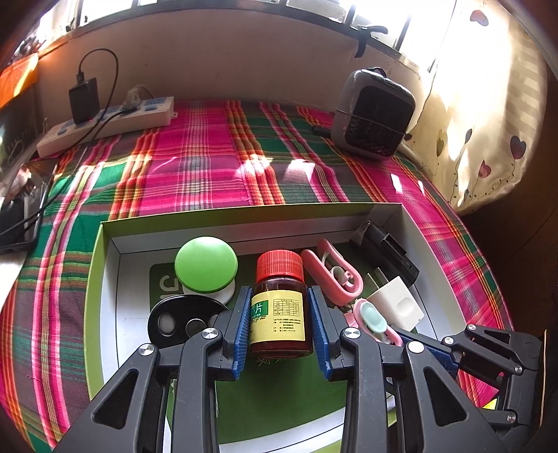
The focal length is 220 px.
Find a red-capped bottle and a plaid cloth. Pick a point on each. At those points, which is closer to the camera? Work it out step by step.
Red-capped bottle: pixel (279, 316), depth ≈ 9.4 cm
Plaid cloth: pixel (229, 153), depth ≈ 23.0 cm
Compare the depths: 9.4 < 23.0
Answer: red-capped bottle
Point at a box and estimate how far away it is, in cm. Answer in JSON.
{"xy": [281, 405], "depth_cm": 9.5}
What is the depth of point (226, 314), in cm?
9.3
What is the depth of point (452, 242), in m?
0.235
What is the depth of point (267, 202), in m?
0.192
